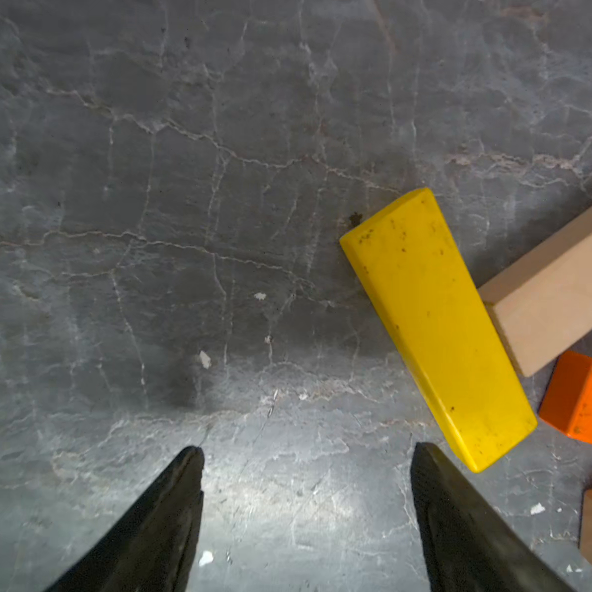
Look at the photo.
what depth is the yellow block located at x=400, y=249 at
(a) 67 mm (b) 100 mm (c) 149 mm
(b) 100 mm
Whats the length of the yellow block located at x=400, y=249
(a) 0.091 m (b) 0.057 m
(a) 0.091 m
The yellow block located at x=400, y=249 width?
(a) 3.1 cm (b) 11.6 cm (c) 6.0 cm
(a) 3.1 cm
